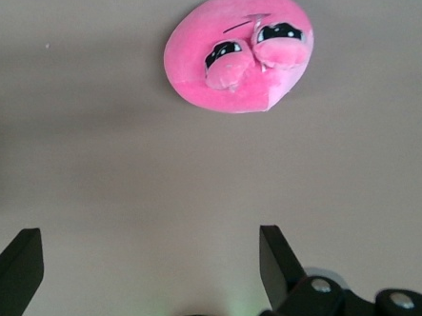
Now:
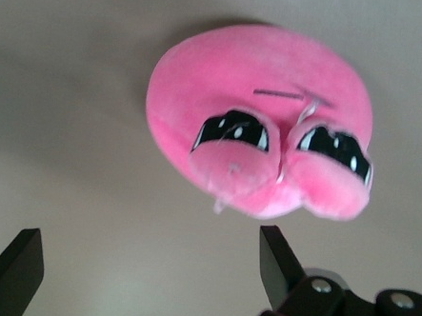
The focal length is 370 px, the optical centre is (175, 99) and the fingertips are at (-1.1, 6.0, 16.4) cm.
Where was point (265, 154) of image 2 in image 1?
[240, 52]
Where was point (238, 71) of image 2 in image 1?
[209, 28]
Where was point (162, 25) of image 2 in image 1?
[153, 35]
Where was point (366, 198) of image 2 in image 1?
[308, 48]
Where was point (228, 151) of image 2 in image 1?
[222, 62]
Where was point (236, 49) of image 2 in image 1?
[202, 17]
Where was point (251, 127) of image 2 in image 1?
[228, 45]
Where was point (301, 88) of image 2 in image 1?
[248, 16]
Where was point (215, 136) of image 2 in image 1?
[212, 60]
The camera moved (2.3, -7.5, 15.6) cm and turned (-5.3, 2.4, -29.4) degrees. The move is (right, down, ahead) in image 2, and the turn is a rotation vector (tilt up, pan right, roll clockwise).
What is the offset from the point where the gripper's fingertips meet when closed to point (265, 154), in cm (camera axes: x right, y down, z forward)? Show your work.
Match in image 1: (240, 52)
Lens distortion: small
Corrected for the turn = (240, 52) rotated by (5.3, -2.4, 29.4) degrees = (249, 53)
Parallax in y = 53 - 154 = -101 px
Pixels from centre = 53 - 99 = -46 px
Depth = (focal length * move down - pixels from centre * move ahead) / parallax = (370 * (-7.5) - (-46) * 15.6) / (-101) = (-2775 - (-717.6)) / (-101) = -2057.4 / (-101) = 20.4 cm
Right of the camera = (x - centre x) * depth / focal length = (265 - 175) * 20.4 / 370 = 5.0 cm
Down from the camera = (y - centre y) * depth / focal length = (154 - 99) * 20.4 / 370 = 3.0 cm
From the fingertips = (right, down, depth) - fingertips = (5.0, 3.0, 20.4) - (-1.1, 6.0, 16.4) = (6.1, -3.0, 4.0) cm
If I closed now, would that point be between the fingertips? no
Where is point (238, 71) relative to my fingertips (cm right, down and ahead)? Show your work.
Match in image 1: (209, 28)
Lens distortion: small
Corrected for the turn = (209, 28) rotated by (5.3, -2.4, 29.4) degrees = (234, 16)
Parallax in y = 16 - 71 = -55 px
Pixels from centre = 16 - 99 = -83 px
Depth = (focal length * move down - pixels from centre * move ahead) / parallax = (370 * (-7.5) - (-83) * 15.6) / (-55) = (-2775 - (-1294.8)) / (-55) = -1480.2 / (-55) = 26.9 cm
Right of the camera = (x - centre x) * depth / focal length = (238 - 175) * 26.9 / 370 = 4.6 cm
Down from the camera = (y - centre y) * depth / focal length = (71 - 99) * 26.9 / 370 = -2.0 cm
From the fingertips = (right, down, depth) - fingertips = (4.6, -2.0, 26.9) - (-1.1, 6.0, 16.4) = (5.7, -8.0, 10.5) cm
If I closed now, would that point be between the fingertips? no
